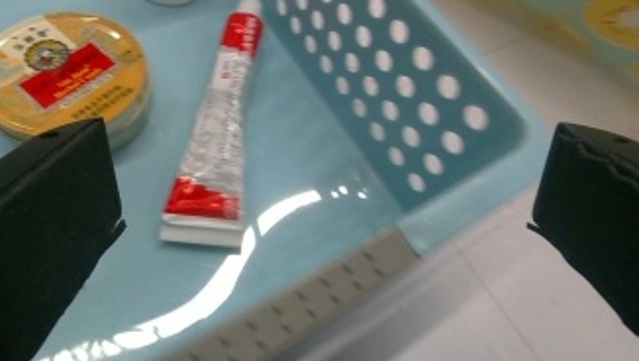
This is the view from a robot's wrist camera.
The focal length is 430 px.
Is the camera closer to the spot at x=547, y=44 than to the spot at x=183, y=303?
no

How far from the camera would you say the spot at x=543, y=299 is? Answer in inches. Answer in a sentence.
The distance between the lens and the spot at x=543, y=299 is 8.0 inches.

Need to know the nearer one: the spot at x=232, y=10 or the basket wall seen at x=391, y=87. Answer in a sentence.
Of the basket wall seen at x=391, y=87 and the spot at x=232, y=10, the one nearer the lens is the basket wall seen at x=391, y=87.

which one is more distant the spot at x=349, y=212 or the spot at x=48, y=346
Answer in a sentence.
Depth comparison of the spot at x=349, y=212 and the spot at x=48, y=346: the farther is the spot at x=349, y=212.

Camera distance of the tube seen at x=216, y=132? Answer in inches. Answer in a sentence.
From where the picture was taken, the tube seen at x=216, y=132 is about 7.3 inches away.

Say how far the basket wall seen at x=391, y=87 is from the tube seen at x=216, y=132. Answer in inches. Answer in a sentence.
The actual distance between the basket wall seen at x=391, y=87 and the tube seen at x=216, y=132 is close to 3.1 inches.

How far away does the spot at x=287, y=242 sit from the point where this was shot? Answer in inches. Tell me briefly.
The spot at x=287, y=242 is at a depth of 7.3 inches.

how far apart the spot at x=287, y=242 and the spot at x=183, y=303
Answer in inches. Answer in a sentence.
The direct distance between the spot at x=287, y=242 and the spot at x=183, y=303 works out to 1.9 inches.

